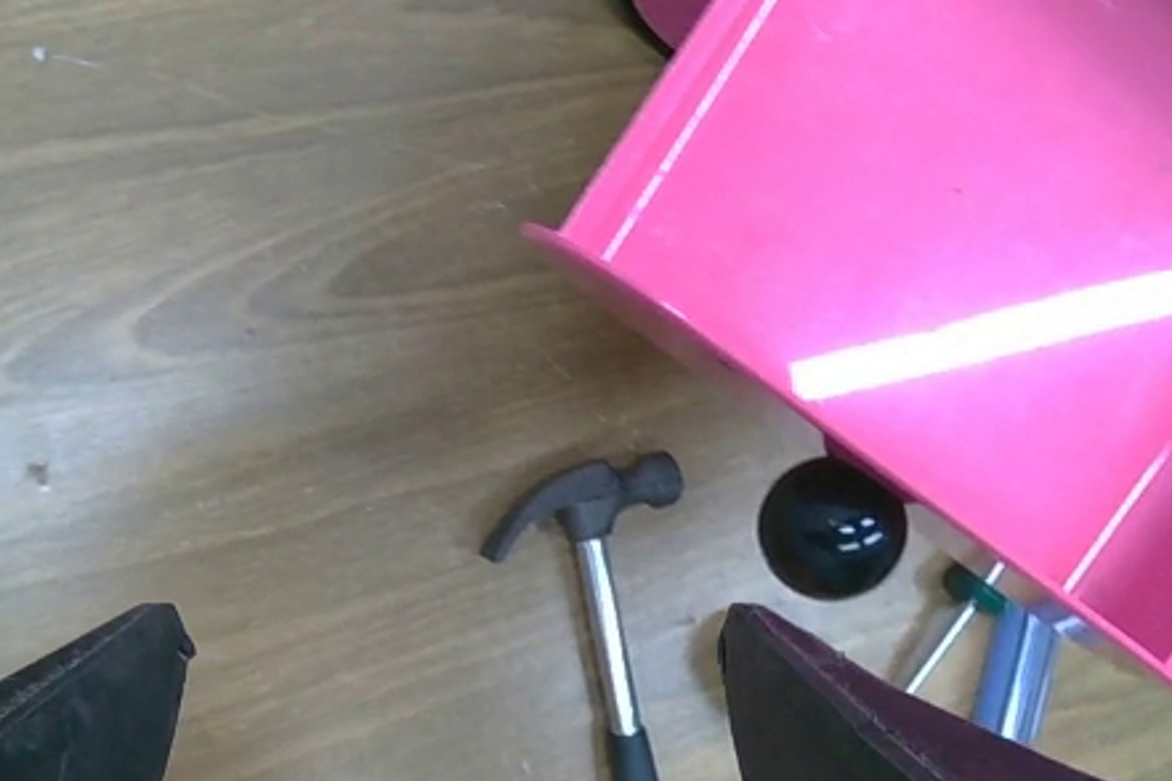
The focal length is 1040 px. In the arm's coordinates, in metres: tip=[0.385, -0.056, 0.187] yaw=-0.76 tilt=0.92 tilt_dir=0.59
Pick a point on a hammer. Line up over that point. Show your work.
Hammer: at (612, 697)
Spot straight below the gripper: (314, 565)
Gap right in the picture ≈ 0.092 m
Gap up in the picture ≈ -0.043 m
Picture right, in the arm's axes = (cos(yaw), sin(yaw)) = (cos(-0.76), sin(-0.76)) = (0.725, -0.689)
Picture up, in the arm's axes = (-sin(yaw), cos(yaw)) = (0.689, 0.725)
Move = gap right × picture right + gap up × picture up = 0.092 × (0.725, -0.689) + (-0.043) × (0.689, 0.725) = (0.037, -0.095) m
Target = tip + move = (0.385, -0.056) + (0.037, -0.095) = (0.422, -0.151) m
Distance to move = √(0.037² + (-0.095)²) = 0.102 m
Lined up before moving (within 0.02 m)? 0.102 ≥ 0.02, so no
